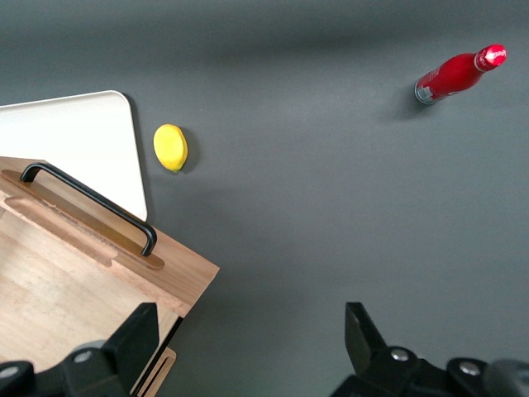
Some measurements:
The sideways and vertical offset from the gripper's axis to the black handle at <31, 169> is 0.251 m left and 0.060 m up.
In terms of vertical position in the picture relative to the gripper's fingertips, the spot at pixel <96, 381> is further down.
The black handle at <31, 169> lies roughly 0.326 m from the fingertips.
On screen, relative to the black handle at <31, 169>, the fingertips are lower.
